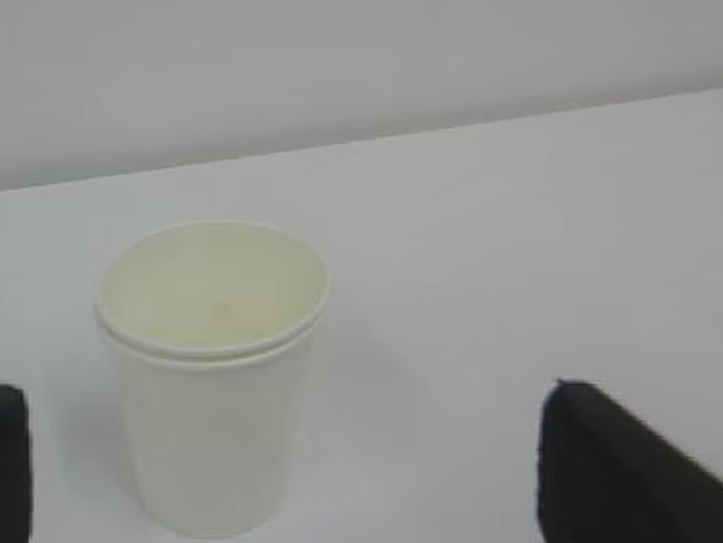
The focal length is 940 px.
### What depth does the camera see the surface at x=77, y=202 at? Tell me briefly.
The surface at x=77, y=202 sits 49.4 cm from the camera.

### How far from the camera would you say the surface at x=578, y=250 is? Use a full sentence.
The distance from the camera to the surface at x=578, y=250 comes out to 48.0 cm.

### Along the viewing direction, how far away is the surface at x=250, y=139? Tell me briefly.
The surface at x=250, y=139 is at a depth of 57.2 cm.

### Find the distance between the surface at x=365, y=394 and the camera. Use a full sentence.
The z-distance from the camera to the surface at x=365, y=394 is 38.2 cm.

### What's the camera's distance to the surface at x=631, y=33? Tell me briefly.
The depth of the surface at x=631, y=33 is 63.6 cm.

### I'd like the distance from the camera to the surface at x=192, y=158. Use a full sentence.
Looking through the camera, the surface at x=192, y=158 is about 56.5 cm away.

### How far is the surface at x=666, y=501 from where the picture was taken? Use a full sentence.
The surface at x=666, y=501 appears at a camera distance of 9.3 cm.

